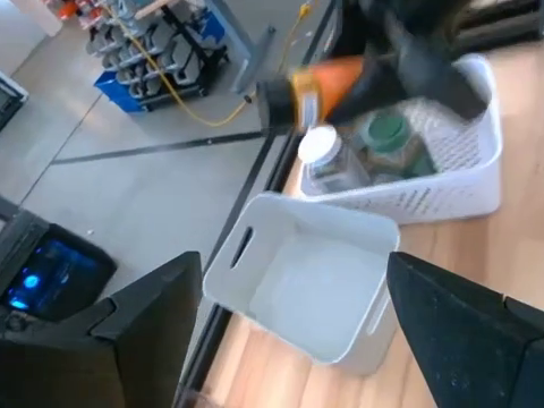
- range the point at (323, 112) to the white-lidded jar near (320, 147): 0.10 metres
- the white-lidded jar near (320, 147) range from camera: 0.38 metres
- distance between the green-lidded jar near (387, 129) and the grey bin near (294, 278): 0.20 metres
